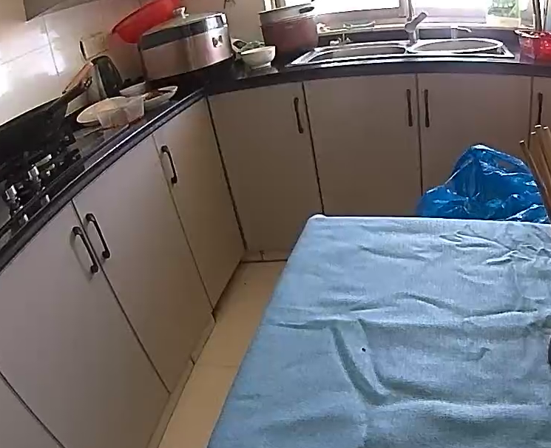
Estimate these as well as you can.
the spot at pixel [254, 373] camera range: 43.7cm
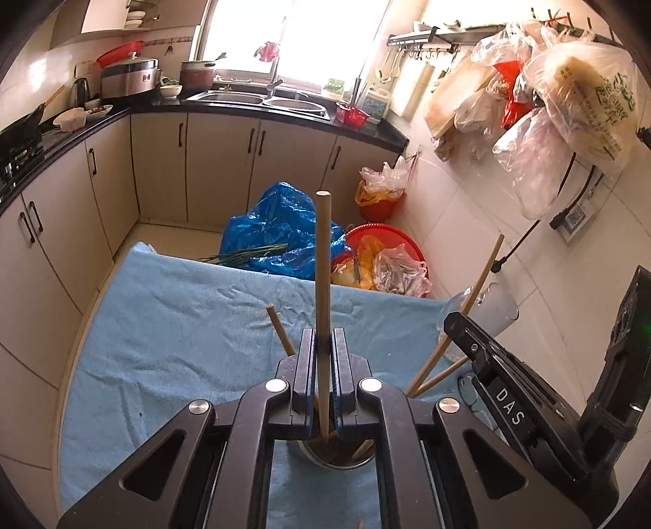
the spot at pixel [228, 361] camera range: 30.1cm
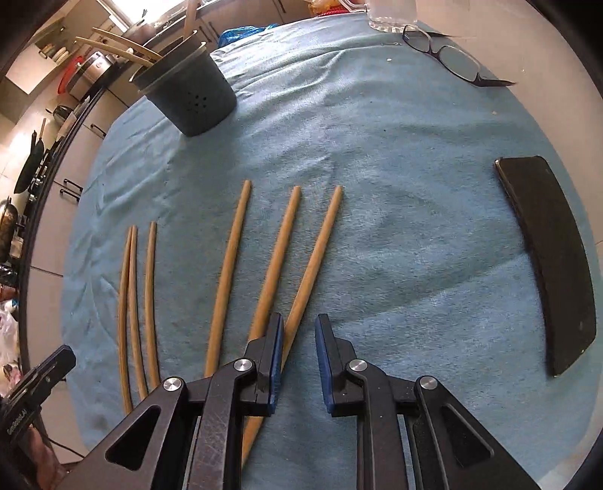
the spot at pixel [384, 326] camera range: 11.7cm
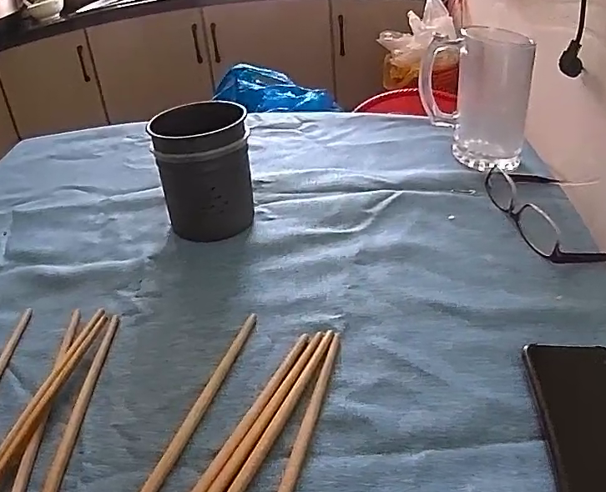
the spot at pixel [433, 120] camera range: 57.0cm
